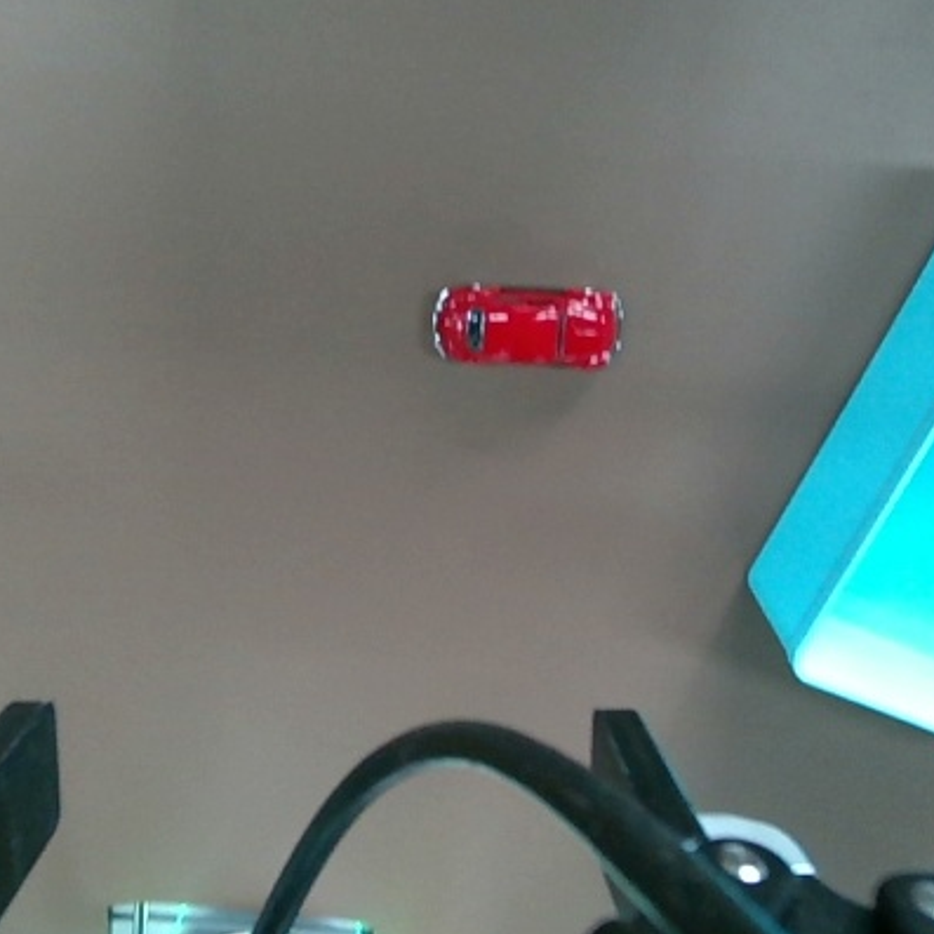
open gripper how much for the red beetle toy? -> About 3.9 centimeters
I'd like the real length of the red beetle toy, please. -> About 9.8 centimeters
How far is the red beetle toy from where the picture was taken? -> About 47.3 centimeters
